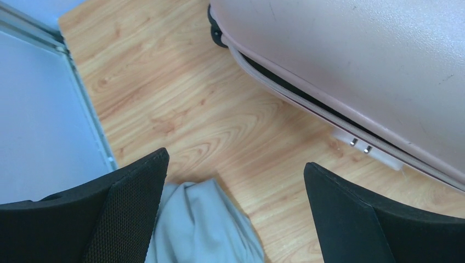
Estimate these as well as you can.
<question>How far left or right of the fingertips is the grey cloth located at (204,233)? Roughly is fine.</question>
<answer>left: 0.04 metres</answer>
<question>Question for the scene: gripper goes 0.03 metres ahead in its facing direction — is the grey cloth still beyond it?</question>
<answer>no</answer>
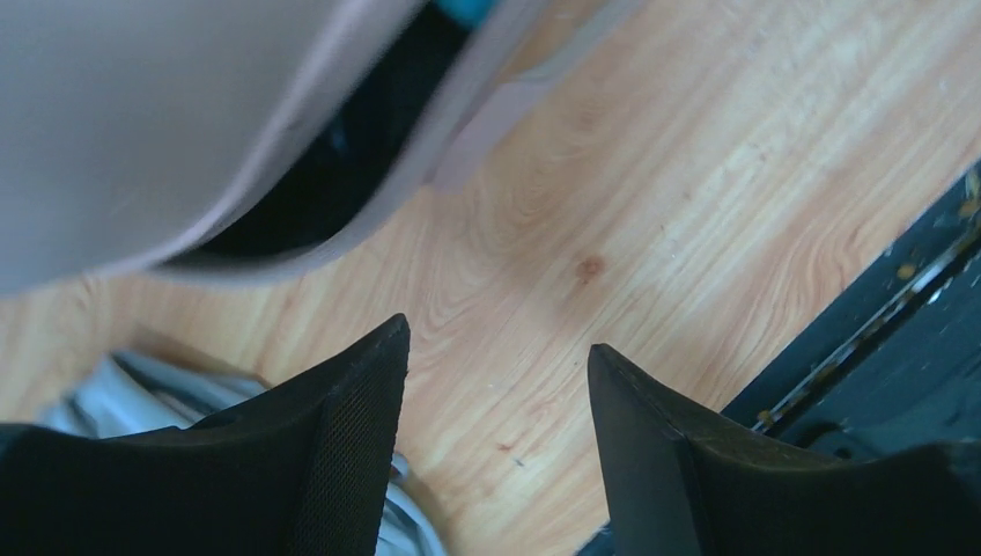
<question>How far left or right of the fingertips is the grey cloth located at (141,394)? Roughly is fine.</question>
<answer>left: 0.21 metres</answer>
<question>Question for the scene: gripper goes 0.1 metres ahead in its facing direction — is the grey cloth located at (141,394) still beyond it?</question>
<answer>no</answer>
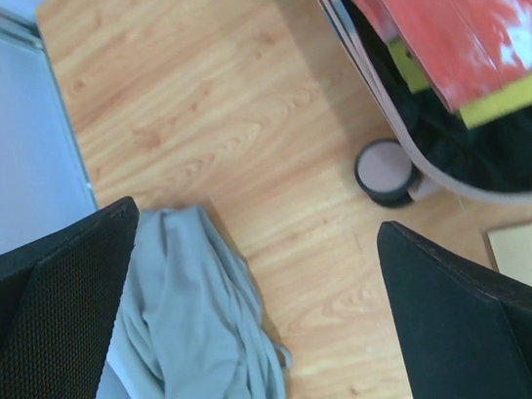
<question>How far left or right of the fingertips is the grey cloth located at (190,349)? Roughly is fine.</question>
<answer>left: 0.07 metres</answer>
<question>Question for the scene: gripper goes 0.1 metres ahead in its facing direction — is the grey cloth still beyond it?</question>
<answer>no</answer>
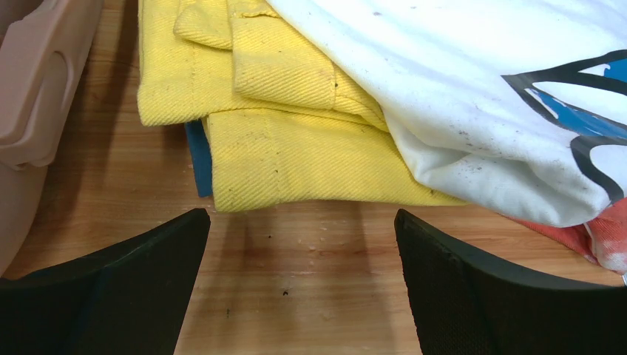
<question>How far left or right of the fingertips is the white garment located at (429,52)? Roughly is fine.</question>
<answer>right: 0.06 metres</answer>
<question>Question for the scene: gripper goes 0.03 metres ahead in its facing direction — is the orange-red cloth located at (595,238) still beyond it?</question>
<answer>no</answer>
